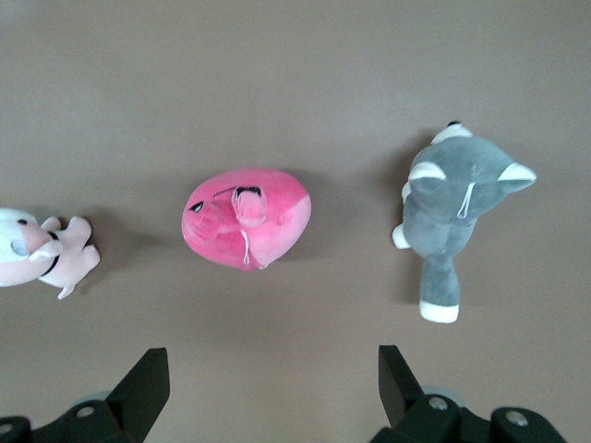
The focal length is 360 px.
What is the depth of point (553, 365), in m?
0.608
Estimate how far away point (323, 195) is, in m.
0.586
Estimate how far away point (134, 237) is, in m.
0.632
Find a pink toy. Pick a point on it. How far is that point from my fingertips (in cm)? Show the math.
Where the fingertips would meet: pixel (274, 353), depth ≈ 16.4 cm
Pink toy: pixel (245, 216), depth ≈ 40.6 cm
Forward = object depth − fingertip depth = 40.6 − 16.4 = 24.2 cm
Right of the fingertips ≈ -4.9 cm
Down from the fingertips ≈ -6.7 cm
Distance = √(forward² + right² + down²) = √(24.2² + (-4.9)² + (-6.7)²) = 25.6 cm
